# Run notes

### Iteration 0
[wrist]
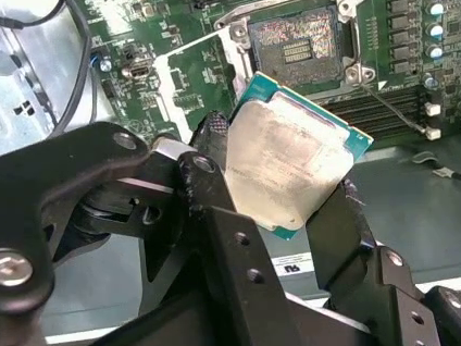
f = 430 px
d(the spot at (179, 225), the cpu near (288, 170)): 0.048 m.
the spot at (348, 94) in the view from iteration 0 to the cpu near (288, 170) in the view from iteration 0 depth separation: 0.178 m.
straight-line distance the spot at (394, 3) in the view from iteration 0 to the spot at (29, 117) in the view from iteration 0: 0.233 m.

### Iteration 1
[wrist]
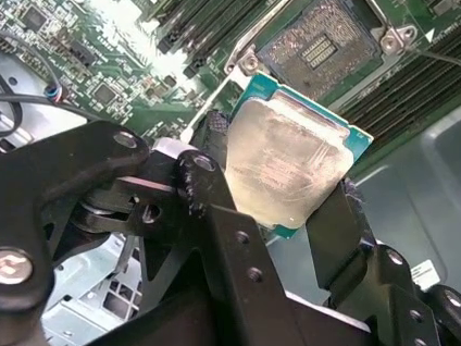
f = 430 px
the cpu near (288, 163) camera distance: 0.144 m.
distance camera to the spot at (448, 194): 0.240 m.
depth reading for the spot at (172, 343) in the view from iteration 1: 0.065 m.

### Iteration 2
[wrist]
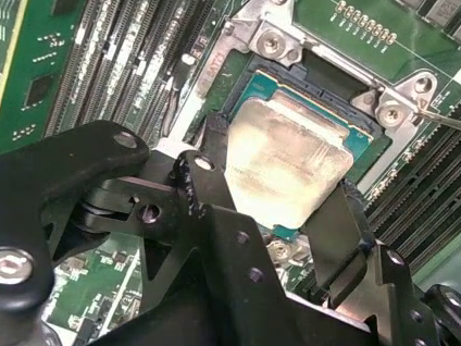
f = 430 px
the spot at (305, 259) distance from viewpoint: 0.182 m.

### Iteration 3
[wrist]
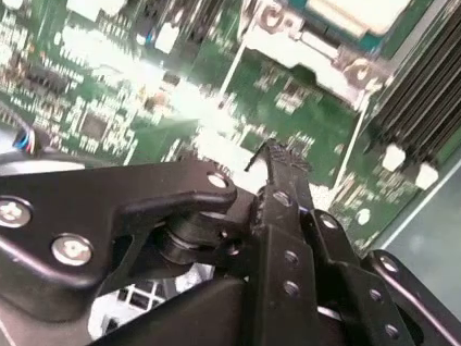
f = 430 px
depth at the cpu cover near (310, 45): 0.185 m.
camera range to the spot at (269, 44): 0.185 m.
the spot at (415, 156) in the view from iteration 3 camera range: 0.200 m.
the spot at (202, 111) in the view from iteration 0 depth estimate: 0.330 m.
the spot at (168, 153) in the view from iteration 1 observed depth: 0.121 m.
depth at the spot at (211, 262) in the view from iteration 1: 0.080 m.
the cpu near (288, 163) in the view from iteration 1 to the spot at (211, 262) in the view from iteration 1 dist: 0.070 m.
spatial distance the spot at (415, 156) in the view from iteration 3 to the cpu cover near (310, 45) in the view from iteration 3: 0.072 m.
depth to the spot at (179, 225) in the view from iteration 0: 0.103 m.
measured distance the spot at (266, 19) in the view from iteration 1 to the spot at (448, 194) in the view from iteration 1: 0.146 m.
